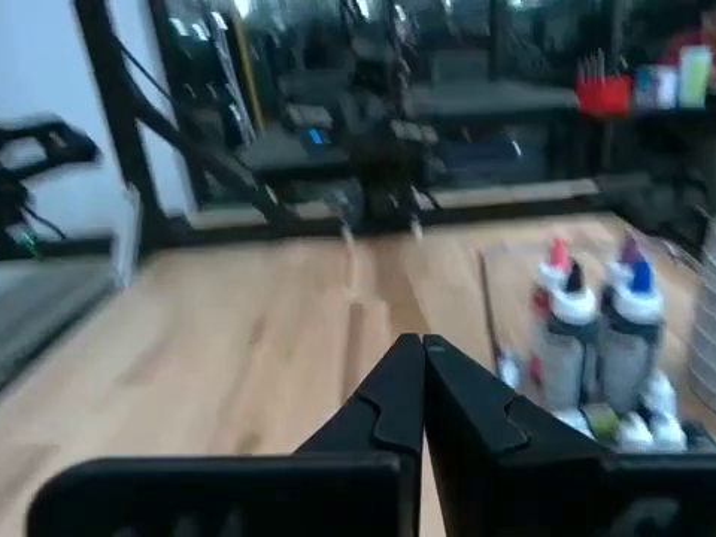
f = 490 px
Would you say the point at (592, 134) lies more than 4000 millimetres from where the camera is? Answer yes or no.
no
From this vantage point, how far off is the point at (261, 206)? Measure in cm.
roughly 79 centimetres
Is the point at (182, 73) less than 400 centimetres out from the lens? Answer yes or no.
yes
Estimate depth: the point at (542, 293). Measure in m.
roughly 0.37 metres
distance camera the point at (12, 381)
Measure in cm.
roughly 46 centimetres
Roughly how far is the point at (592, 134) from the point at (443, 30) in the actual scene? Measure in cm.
roughly 100 centimetres
